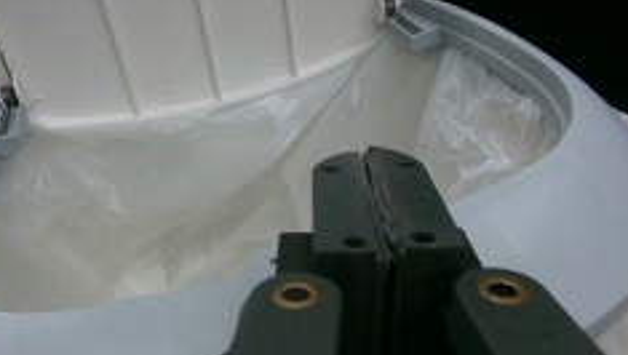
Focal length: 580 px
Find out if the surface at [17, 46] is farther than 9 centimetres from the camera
yes
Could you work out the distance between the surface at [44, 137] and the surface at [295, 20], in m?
Approximately 0.11 metres.
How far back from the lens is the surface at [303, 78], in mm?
Estimated at 247 millimetres.
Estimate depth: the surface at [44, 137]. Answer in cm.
Estimated at 20 centimetres.
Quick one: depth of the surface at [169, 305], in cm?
Estimated at 10 centimetres.
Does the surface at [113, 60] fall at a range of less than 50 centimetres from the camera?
yes
